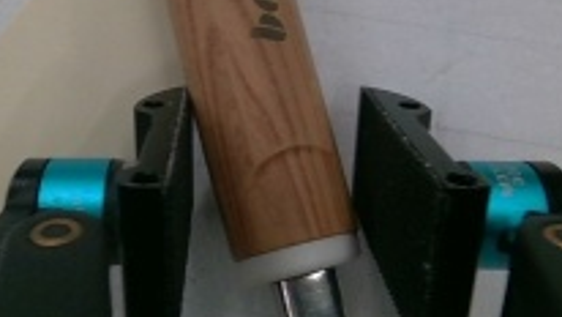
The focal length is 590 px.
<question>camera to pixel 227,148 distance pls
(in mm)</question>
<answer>91 millimetres</answer>
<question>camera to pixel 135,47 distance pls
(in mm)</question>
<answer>113 millimetres</answer>
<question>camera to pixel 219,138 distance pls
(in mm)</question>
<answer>92 millimetres</answer>
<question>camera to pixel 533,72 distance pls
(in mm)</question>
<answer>116 millimetres</answer>
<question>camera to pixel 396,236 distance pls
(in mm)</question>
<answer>83 millimetres</answer>
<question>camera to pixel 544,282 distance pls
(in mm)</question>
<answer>65 millimetres</answer>
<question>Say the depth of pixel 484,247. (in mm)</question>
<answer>79 millimetres</answer>
